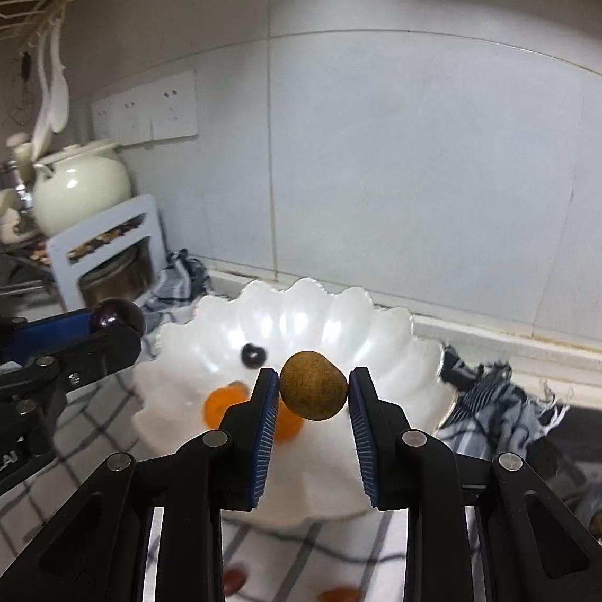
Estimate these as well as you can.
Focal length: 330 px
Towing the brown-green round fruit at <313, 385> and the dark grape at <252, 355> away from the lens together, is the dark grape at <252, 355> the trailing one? no
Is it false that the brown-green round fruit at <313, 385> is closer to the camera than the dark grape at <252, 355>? no
